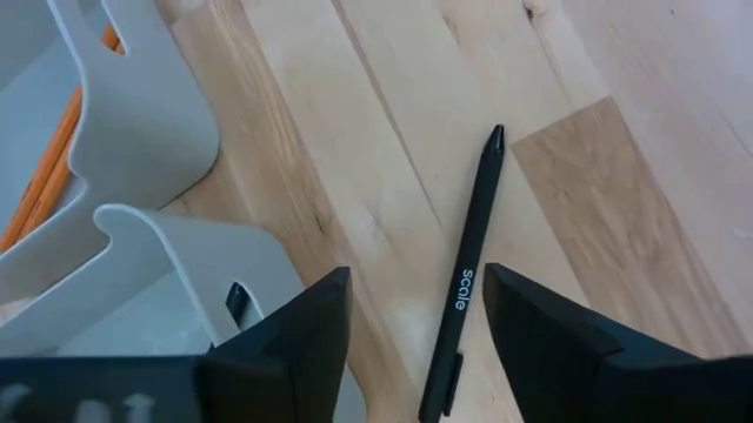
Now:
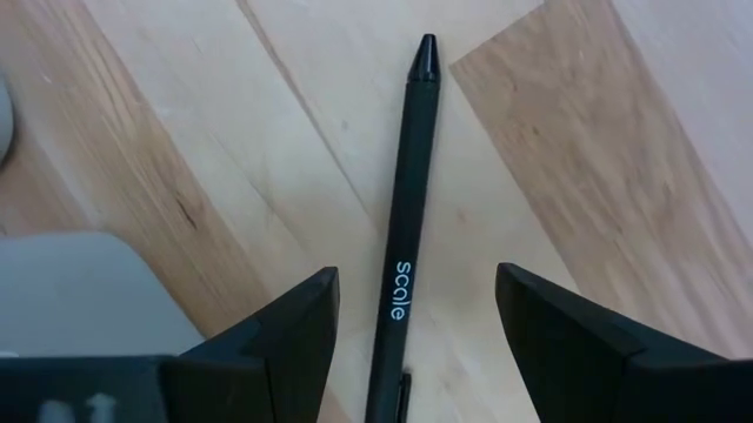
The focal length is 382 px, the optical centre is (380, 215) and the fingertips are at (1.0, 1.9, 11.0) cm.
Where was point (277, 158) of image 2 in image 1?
[386, 193]
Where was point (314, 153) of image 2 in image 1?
[413, 192]
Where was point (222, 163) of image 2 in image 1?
[349, 193]
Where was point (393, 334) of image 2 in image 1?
[454, 321]
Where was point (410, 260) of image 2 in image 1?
[472, 269]
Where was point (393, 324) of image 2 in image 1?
[455, 313]
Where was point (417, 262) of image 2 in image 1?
[477, 270]
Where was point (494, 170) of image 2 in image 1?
[536, 216]
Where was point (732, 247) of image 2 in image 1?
[702, 286]
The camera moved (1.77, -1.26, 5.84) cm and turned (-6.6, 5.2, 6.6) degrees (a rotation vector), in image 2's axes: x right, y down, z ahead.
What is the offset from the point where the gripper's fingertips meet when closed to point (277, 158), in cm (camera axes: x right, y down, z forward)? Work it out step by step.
Same point in image 1: (386, 193)
Lens distortion: small
With the camera's turn undone = (386, 193) rotated by (6.6, -5.2, -6.6) degrees = (346, 150)
Disparity in x = 346 − 277 = 69 px
Pixels from centre = 346 − 380 = -34 px
Depth = (focal length × move right − pixels from centre × move ahead) ÷ disparity = (382 × 1.77 − (-34) × 5.84) ÷ 69 = (676.14 − (-198.56)) ÷ 69 = 874.7 ÷ 69 = 12.7 cm
Right of the camera = (x − centre x) × depth ÷ focal length = (277 − 380) × 12.7 ÷ 382 = -3.4 cm
Down from the camera = (y − centre y) × depth ÷ focal length = (158 − 215) × 12.7 ÷ 382 = -1.9 cm
Offset = (right, down, depth) − fingertips = (-3.4, -1.9, 12.7) − (1.0, 1.9, 11.0) = (-4.4, -3.8, 1.7) cm
Between the fingers? no
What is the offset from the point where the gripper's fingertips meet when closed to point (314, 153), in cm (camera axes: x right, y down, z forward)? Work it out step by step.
Same point in image 1: (413, 192)
Lens distortion: small
With the camera's turn undone = (413, 192) rotated by (6.6, -5.2, -6.6) degrees = (373, 146)
Disparity in x = 373 − 314 = 59 px
Pixels from centre = 373 − 380 = -7 px
Depth = (focal length × move right − pixels from centre × move ahead) ÷ disparity = (382 × 1.77 − (-7) × 5.84) ÷ 59 = (676.14 − (-40.88)) ÷ 59 = 717.02 ÷ 59 = 12.2 cm
Right of the camera = (x − centre x) × depth ÷ focal length = (314 − 380) × 12.2 ÷ 382 = -2.1 cm
Down from the camera = (y − centre y) × depth ÷ focal length = (153 − 215) × 12.2 ÷ 382 = -2.0 cm
Offset = (right, down, depth) − fingertips = (-2.1, -2.0, 12.2) − (1.0, 1.9, 11.0) = (-3.1, -3.9, 1.2) cm
Between the fingers? no
